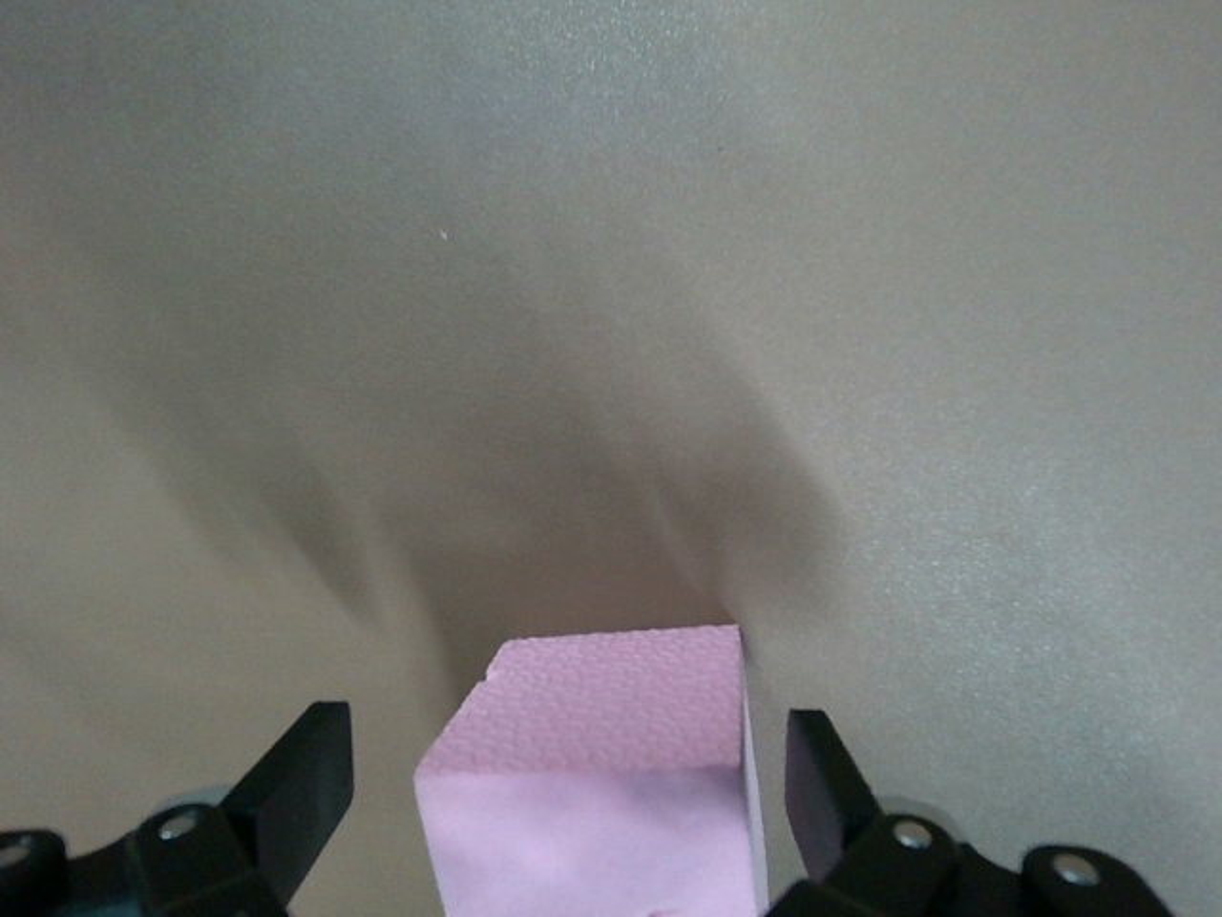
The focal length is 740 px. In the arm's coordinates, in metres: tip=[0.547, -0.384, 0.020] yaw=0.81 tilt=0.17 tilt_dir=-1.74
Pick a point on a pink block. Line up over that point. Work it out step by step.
Pink block: at (583, 784)
Spot straight below the gripper: (570, 746)
Offset right in the picture ~ 0.009 m
Offset up in the picture ~ 0.014 m (measured parallel to the ground, though from here the point appears below the landing spot)
Picture right, in the arm's axes = (cos(yaw), sin(yaw)) = (cos(0.81), sin(0.81)) = (0.689, 0.724)
Picture up, in the arm's axes = (-sin(yaw), cos(yaw)) = (-0.724, 0.689)
Move = offset right * picture right + offset up * picture up = 0.009 * (0.689, 0.724) + 0.014 * (-0.724, 0.689) = (-0.004, 0.016) m
Target = tip + move = (0.547, -0.384) + (-0.004, 0.016) = (0.543, -0.368) m
Length of the move = sqrt((-0.004)**2 + 0.016**2) = 0.016 m
Lined up to begin with (within 0.02 m)? 0.016 < 0.02, so yes
